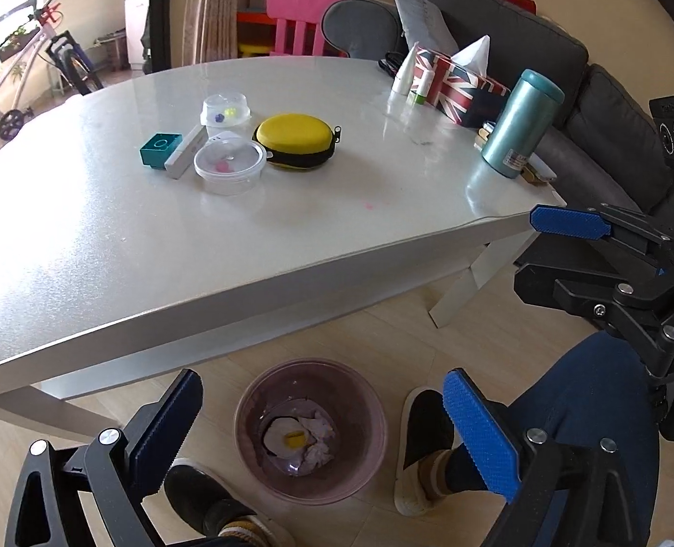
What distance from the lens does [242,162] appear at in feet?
0.767

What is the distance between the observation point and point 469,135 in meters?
0.417

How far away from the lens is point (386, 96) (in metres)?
0.433

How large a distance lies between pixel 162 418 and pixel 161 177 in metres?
0.233

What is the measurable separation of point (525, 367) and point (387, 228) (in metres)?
0.762

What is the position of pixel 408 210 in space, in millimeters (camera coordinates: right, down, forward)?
(65, -57, 259)

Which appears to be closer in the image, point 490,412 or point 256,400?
point 490,412

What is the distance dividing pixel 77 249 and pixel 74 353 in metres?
0.084

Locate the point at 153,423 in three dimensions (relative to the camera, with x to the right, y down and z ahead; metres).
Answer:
(-0.054, 0.043, 0.066)

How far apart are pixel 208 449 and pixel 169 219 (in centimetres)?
48.4

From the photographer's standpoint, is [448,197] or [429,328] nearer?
[448,197]

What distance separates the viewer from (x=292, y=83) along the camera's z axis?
1.309 ft

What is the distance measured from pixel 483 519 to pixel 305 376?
577 millimetres

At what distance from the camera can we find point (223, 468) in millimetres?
451

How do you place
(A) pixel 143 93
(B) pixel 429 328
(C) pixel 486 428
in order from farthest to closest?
1. (B) pixel 429 328
2. (A) pixel 143 93
3. (C) pixel 486 428

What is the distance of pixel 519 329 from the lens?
2.580 ft

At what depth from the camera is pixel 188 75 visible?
1.284 feet

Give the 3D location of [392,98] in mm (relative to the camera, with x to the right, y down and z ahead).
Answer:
(97, -299, 436)

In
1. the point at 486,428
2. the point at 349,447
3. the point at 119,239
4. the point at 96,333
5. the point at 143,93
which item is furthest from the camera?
the point at 349,447

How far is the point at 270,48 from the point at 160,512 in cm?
170.4

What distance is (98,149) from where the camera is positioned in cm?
24.3

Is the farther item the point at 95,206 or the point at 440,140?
the point at 440,140

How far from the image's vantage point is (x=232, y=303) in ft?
0.629
